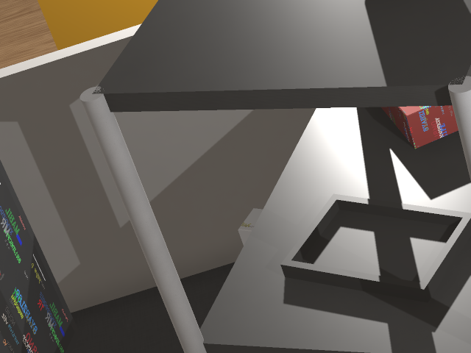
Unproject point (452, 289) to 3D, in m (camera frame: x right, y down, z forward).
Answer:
(0.180, 0.094, 1.283)

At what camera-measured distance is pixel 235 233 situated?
6.033ft

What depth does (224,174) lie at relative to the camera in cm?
179.0

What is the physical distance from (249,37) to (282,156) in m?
0.617

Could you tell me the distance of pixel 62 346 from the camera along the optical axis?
1652 millimetres

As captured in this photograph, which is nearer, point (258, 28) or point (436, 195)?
point (258, 28)

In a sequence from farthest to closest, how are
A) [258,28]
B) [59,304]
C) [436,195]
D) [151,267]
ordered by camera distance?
1. [59,304]
2. [436,195]
3. [151,267]
4. [258,28]

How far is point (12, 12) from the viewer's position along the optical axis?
4.677m

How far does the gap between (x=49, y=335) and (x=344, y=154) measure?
15.12 inches

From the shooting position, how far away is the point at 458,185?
139.3cm

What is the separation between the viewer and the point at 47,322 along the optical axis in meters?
1.624

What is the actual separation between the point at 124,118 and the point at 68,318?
0.235 m

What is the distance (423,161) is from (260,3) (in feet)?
0.977

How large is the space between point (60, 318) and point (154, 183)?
217 mm

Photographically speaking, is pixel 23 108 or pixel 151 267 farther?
pixel 23 108

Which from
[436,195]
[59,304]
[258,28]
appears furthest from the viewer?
[59,304]

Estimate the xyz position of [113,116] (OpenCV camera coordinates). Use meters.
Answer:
(-0.094, -0.046, 1.185)

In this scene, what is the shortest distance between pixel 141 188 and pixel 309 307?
19.5 cm

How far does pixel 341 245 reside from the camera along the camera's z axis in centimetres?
136.7

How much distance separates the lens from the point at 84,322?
1.851 metres

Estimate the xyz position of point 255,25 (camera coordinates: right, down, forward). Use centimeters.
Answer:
(1.6, -11.7, 118.9)

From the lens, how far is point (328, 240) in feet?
4.520
